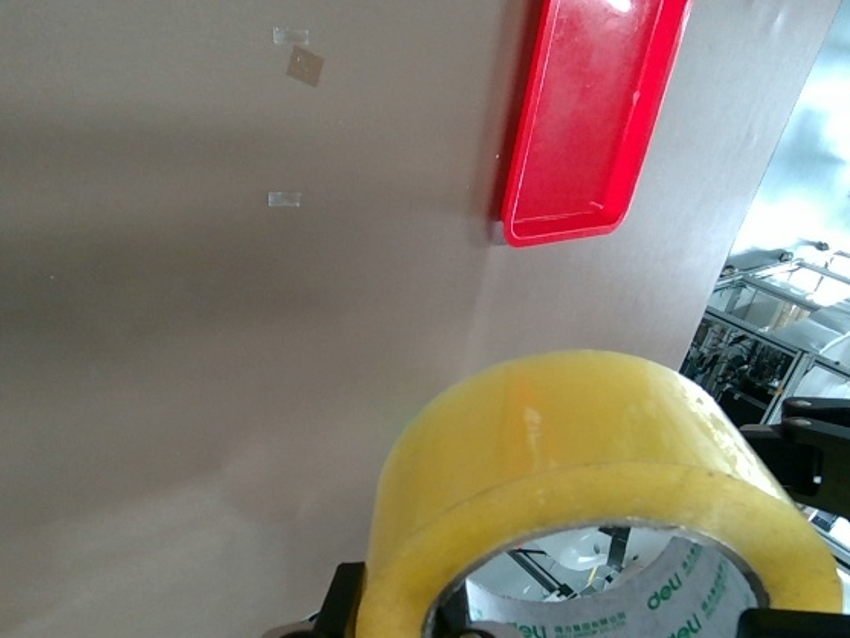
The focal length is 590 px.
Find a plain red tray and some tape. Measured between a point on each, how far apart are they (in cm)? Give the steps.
Plain red tray: at (605, 52), depth: about 73.2 cm
Tape: at (550, 443), depth: about 12.3 cm
Offset across the image: about 45.4 cm
Depth offset = 73.2 - 12.3 = 60.9 cm
Distance = sqrt(offset across the image^2 + depth offset^2) = sqrt(45.4^2 + 60.9^2) = 76.0 cm
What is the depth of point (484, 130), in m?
0.665
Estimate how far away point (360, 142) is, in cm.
56.9
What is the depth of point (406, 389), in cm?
79.6
